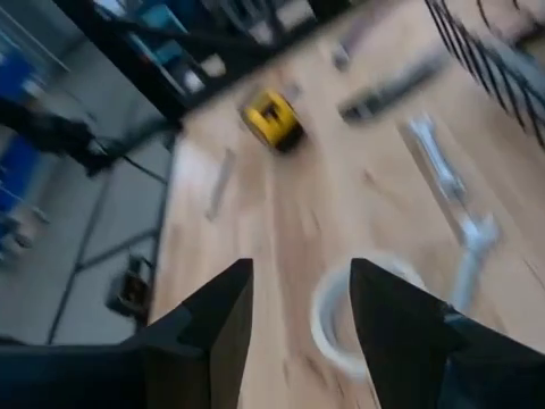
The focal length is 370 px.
What's the camera's distance to point (202, 153), in centimeters? Digits only.
Answer:
63.7
Tell me the distance from the viewpoint to point (273, 144). Use centimeters. Digits only.
Answer:
49.0
Report the depth value at point (34, 240). Use centimeters. Digits only.
Answer:
329.9
Estimate how far from the lens point (221, 82) is. Use centimeters. Digits only.
Answer:
73.3
